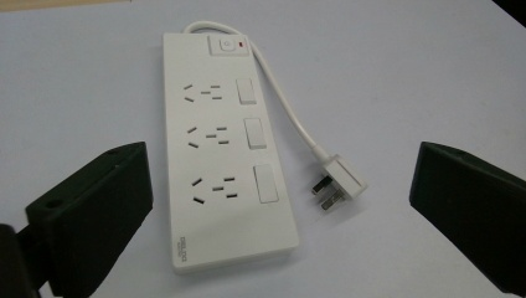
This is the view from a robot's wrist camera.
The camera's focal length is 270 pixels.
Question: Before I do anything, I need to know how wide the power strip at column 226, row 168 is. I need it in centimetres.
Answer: 8.2 cm

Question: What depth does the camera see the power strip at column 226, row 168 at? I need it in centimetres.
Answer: 20.0 cm

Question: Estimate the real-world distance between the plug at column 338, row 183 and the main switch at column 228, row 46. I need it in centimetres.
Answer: 16.3 cm

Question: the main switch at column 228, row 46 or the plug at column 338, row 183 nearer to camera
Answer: The plug

